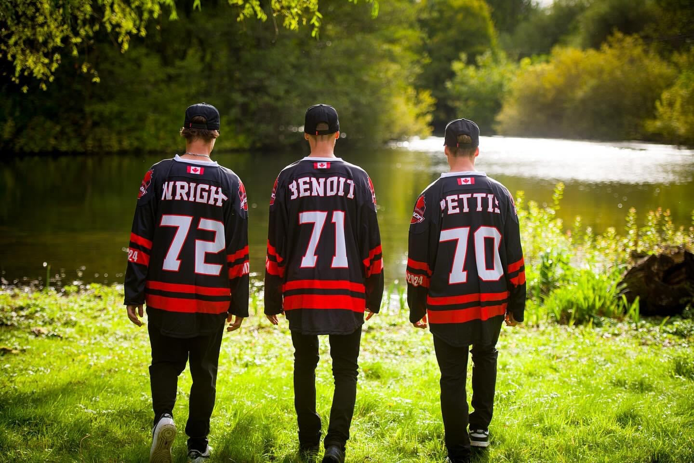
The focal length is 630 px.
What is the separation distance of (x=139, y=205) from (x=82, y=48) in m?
32.4

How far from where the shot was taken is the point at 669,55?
1636 inches

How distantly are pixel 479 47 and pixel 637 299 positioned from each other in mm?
65360

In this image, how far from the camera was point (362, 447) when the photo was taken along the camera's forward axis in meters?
3.65

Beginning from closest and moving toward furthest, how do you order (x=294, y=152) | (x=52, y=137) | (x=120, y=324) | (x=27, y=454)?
(x=27, y=454) < (x=120, y=324) < (x=52, y=137) < (x=294, y=152)

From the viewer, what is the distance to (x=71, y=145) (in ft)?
99.8

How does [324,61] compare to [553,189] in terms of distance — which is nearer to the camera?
[553,189]

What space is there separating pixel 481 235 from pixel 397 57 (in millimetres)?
35737

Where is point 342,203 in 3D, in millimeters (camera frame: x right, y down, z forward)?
(-24, -148, 3350)

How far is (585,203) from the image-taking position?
18.0 meters

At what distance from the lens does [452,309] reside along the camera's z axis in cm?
336

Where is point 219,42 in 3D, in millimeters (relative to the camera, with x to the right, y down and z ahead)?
(-7135, -10522, 35000)

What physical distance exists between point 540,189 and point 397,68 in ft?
64.4

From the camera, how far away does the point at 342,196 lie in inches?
132

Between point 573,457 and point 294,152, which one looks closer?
point 573,457

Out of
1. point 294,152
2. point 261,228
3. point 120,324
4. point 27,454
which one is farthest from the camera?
point 294,152

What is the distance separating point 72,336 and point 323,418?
3.37m

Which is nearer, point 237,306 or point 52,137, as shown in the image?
point 237,306

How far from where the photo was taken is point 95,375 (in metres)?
4.81

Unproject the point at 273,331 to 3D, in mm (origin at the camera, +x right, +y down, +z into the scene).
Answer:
(-809, 1108, 6957)

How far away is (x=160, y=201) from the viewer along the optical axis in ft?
11.0

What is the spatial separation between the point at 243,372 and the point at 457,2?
69361 millimetres

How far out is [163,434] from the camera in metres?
3.09
